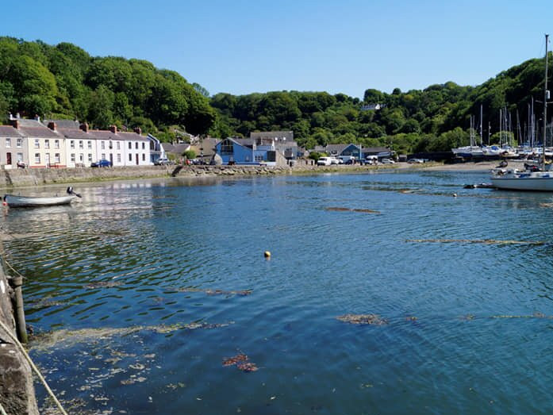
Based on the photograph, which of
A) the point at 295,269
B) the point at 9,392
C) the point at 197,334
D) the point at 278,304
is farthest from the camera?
the point at 295,269

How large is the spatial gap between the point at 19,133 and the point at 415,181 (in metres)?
57.7

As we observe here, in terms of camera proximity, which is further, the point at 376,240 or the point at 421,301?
the point at 376,240

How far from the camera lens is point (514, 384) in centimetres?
890

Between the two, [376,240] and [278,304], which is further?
[376,240]

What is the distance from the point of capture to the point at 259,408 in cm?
795

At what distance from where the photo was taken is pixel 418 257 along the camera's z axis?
787 inches

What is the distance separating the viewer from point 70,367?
374 inches

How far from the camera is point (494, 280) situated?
53.1 feet

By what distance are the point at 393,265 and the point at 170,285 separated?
811 centimetres

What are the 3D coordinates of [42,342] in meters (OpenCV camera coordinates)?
(-4.99, 2.88, 10.80)

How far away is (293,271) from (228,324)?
605 centimetres

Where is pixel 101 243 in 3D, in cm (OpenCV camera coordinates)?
(-823, 168, 2378)

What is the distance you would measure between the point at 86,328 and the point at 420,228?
20724 millimetres

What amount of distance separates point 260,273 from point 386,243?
27.2 feet

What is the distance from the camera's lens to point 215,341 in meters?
10.8

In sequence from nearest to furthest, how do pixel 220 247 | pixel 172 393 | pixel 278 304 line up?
pixel 172 393 < pixel 278 304 < pixel 220 247

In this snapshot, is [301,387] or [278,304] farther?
[278,304]

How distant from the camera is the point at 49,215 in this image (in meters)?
36.5

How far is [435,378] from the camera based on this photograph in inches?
359

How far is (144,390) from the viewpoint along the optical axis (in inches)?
339

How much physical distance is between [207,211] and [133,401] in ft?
99.0

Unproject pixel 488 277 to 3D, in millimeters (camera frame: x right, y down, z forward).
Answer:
(6983, 2304, 16616)
